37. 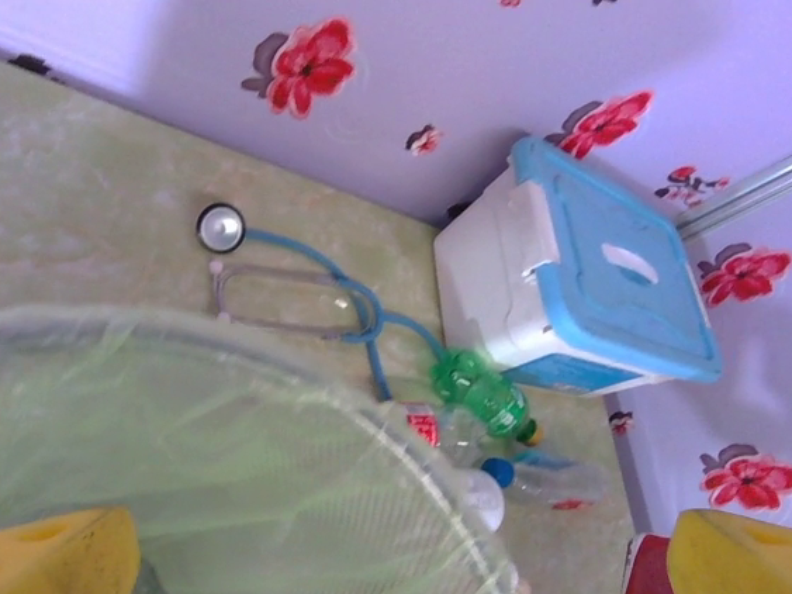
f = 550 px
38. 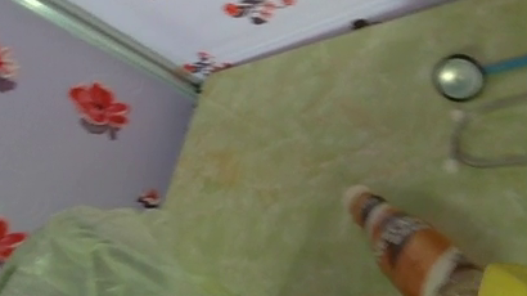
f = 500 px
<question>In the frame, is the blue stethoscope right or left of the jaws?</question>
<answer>right</answer>
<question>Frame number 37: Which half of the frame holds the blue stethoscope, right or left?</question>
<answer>left</answer>
